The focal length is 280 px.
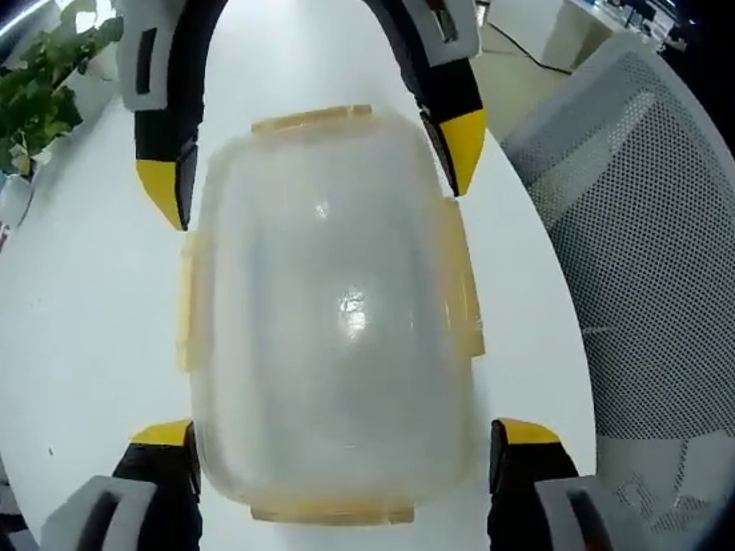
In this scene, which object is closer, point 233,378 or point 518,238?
point 233,378

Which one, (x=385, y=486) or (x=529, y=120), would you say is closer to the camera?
(x=385, y=486)

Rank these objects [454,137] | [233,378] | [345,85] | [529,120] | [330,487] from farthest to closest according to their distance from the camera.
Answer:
1. [345,85]
2. [529,120]
3. [233,378]
4. [330,487]
5. [454,137]

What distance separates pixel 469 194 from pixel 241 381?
201 mm

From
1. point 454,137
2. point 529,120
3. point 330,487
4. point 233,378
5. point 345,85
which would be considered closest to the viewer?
point 454,137

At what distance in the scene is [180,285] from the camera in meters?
0.179

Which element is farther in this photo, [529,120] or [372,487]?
[529,120]

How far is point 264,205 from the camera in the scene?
0.189 metres

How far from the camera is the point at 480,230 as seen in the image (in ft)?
0.607

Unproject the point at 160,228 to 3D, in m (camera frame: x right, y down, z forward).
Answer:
(-0.178, -0.044, 0.194)

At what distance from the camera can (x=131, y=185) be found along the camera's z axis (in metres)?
0.213

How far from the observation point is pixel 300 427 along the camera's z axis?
0.145 meters

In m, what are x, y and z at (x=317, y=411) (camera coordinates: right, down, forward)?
(-0.028, 0.078, 0.147)

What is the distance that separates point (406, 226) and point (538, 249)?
101 millimetres

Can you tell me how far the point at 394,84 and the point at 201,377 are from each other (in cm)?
30.2

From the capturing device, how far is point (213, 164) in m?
0.210

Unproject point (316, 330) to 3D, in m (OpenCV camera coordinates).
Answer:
(-0.030, 0.032, 0.162)

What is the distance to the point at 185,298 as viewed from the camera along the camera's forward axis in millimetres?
175

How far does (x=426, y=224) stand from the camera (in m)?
0.182

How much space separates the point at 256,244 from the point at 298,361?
0.083 meters

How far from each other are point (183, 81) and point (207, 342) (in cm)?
15.8

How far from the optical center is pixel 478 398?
15.3cm

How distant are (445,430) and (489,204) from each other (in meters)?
0.158
